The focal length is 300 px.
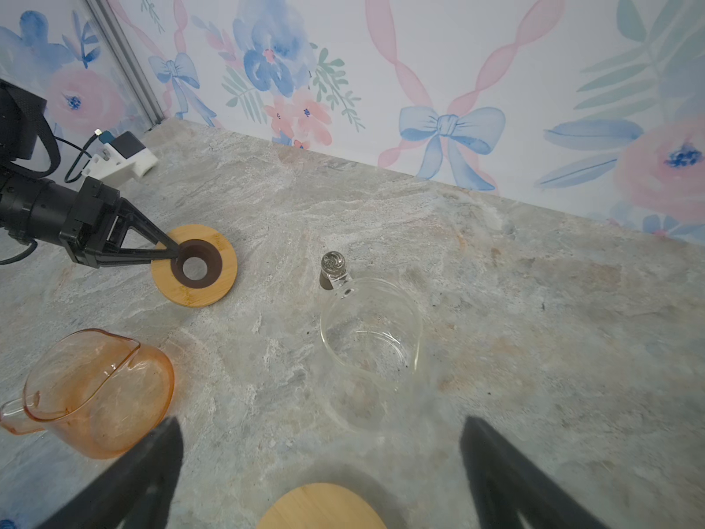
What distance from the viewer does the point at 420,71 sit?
410mm

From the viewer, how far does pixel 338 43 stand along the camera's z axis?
0.43 meters

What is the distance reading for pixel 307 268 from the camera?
1.293 feet

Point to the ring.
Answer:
[206, 288]

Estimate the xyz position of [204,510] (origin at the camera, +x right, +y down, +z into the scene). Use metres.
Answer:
(-0.128, 0.200, 0.244)

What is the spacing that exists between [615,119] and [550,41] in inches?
4.42

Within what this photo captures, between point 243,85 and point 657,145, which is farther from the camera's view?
point 243,85

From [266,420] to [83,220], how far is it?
254mm

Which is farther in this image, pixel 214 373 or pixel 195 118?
pixel 195 118

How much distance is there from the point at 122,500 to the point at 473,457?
0.09m

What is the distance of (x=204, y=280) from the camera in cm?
35.6

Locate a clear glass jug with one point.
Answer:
(370,329)

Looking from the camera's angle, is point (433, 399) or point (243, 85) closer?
point (433, 399)

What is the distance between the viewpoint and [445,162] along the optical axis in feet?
1.59

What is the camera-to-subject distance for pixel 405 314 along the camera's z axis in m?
0.35

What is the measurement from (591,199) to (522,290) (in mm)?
178

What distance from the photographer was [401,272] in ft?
1.27

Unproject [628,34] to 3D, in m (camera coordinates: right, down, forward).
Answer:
(0.266, -0.210, 0.320)

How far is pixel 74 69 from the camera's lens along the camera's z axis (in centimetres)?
54.0
